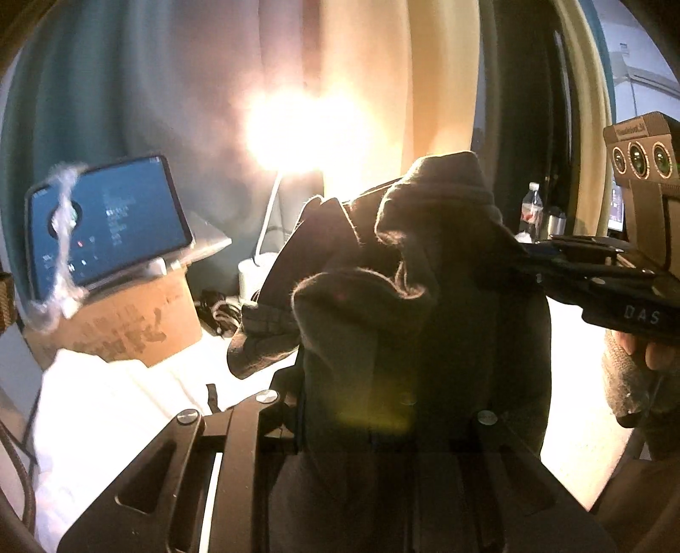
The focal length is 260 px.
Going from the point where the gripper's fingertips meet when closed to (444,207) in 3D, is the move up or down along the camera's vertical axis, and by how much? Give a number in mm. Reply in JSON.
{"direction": "up", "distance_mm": 65}

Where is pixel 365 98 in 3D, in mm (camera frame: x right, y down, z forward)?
(47, -312, 365)

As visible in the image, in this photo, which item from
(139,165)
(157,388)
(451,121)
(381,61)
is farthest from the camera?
(451,121)

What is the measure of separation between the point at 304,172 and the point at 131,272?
317mm

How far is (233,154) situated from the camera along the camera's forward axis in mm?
347

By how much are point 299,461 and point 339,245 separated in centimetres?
8.4

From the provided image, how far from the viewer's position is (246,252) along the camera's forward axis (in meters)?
0.45

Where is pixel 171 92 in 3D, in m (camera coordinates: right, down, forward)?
(-0.249, -0.280, 0.251)

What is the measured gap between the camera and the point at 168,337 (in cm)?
31.1

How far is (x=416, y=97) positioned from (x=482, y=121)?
0.71 metres

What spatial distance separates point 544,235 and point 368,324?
813mm

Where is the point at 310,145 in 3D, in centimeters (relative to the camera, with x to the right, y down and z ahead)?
(-4.8, -22.8, 39.7)

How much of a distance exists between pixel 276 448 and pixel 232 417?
0.69 inches

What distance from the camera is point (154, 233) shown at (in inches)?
10.90

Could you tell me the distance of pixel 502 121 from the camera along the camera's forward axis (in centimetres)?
80.8

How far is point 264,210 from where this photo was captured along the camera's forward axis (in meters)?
0.42

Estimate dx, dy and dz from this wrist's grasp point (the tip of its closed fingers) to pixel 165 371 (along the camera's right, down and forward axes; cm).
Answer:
(-20.4, 7.2, 11.5)

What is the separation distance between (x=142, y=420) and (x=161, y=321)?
145 millimetres

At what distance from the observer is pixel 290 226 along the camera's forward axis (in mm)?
468

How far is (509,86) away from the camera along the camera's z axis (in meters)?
0.72

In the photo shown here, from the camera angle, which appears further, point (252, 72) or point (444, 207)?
point (252, 72)

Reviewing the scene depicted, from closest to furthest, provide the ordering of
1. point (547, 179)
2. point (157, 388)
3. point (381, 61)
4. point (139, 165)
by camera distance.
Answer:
point (157, 388) → point (139, 165) → point (381, 61) → point (547, 179)

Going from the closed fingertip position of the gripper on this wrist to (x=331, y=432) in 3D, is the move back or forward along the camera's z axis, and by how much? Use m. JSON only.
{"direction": "back", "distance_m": 0.062}

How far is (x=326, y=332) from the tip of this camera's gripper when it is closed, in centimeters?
5.1

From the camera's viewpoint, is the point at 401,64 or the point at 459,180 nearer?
the point at 459,180

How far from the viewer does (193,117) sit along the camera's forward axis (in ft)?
0.95
